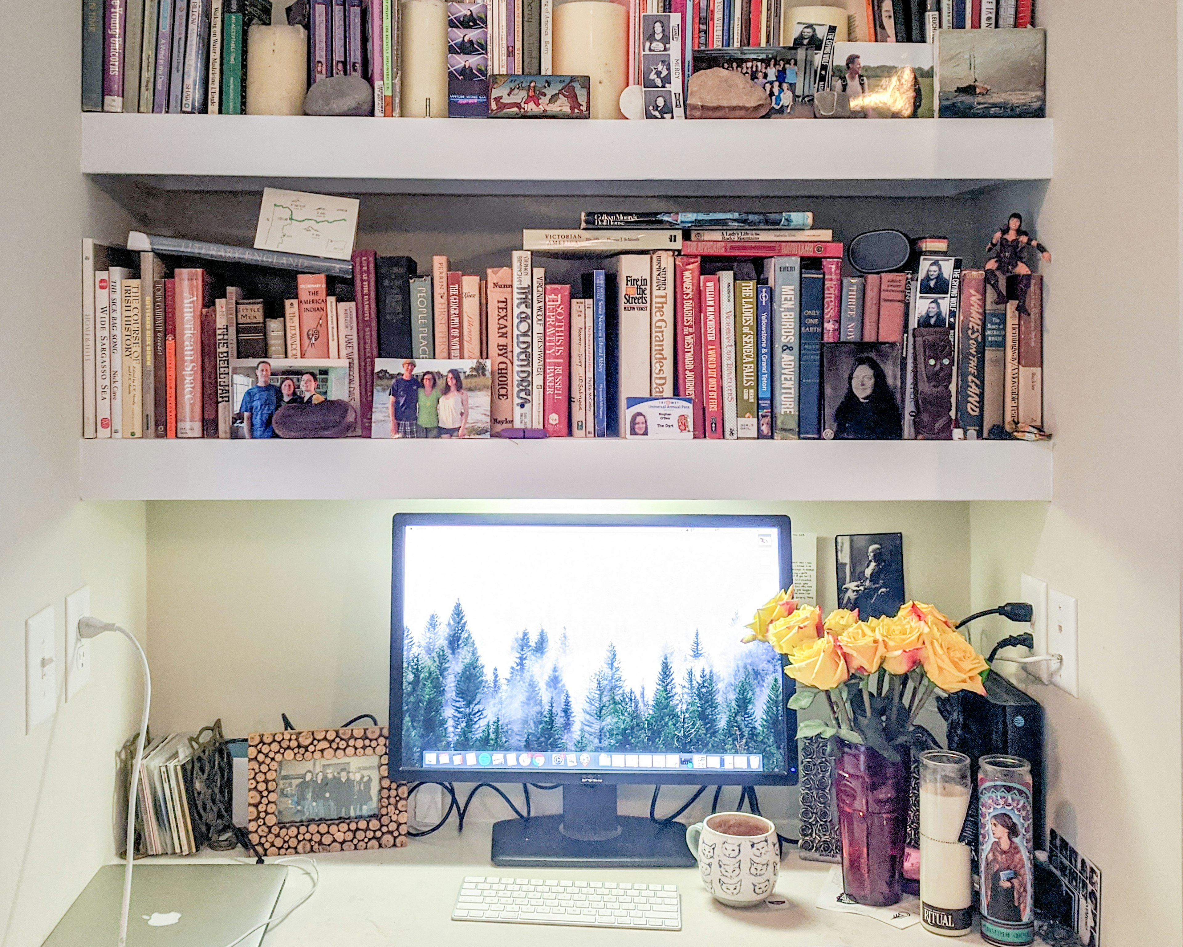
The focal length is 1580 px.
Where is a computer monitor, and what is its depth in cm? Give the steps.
Pixel: (586, 667)
Opposite edges: (391, 652), (791, 681)
Span in the image = √((791 - 391)² + (681 - 652)²) = 401 px
Physical span ≈ 53.6 cm
Depth = focal length × physical span / span in the image = 1580 × 53.6 / 401 = 211.2 cm
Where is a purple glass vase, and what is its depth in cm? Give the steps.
Pixel: (872, 822)
Opposite edges: (868, 747), (877, 907)
Span in the image = √((877 - 868)² + (907 - 747)²) = 160 px
Physical span ≈ 19.9 cm
Depth = focal length × physical span / span in the image = 1580 × 19.9 / 160 = 196.5 cm
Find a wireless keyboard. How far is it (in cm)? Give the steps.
Pixel: (568, 902)
Opposite edges: (457, 897), (679, 907)
Span in the image = √((679 - 457)² + (907 - 897)²) = 222 px
Physical span ≈ 27.8 cm
Depth = focal length × physical span / span in the image = 1580 × 27.8 / 222 = 197.9 cm
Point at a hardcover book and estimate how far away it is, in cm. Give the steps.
Pixel: (745, 360)
Opposite edges: (745, 279), (746, 438)
Span in the image = √((746 - 745)² + (438 - 279)²) = 159 px
Physical span ≈ 20.4 cm
Depth = focal length × physical span / span in the image = 1580 × 20.4 / 159 = 202.7 cm
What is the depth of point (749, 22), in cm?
204.4
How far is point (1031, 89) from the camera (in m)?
2.005
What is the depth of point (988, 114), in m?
2.003
